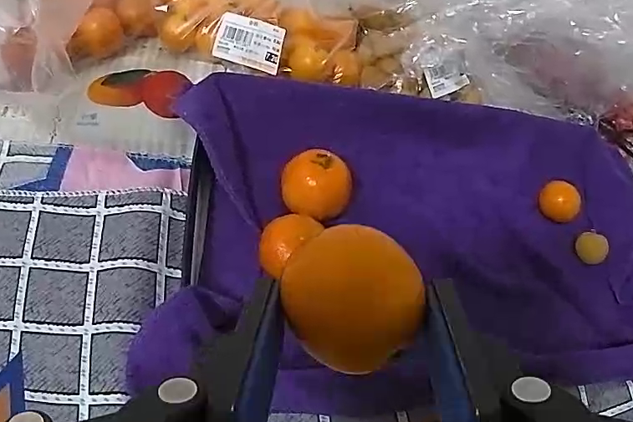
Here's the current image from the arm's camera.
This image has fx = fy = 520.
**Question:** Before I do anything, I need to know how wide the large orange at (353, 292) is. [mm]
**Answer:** 32

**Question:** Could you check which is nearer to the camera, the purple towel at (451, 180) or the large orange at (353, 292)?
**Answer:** large orange

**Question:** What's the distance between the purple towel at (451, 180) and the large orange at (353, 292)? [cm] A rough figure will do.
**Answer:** 27

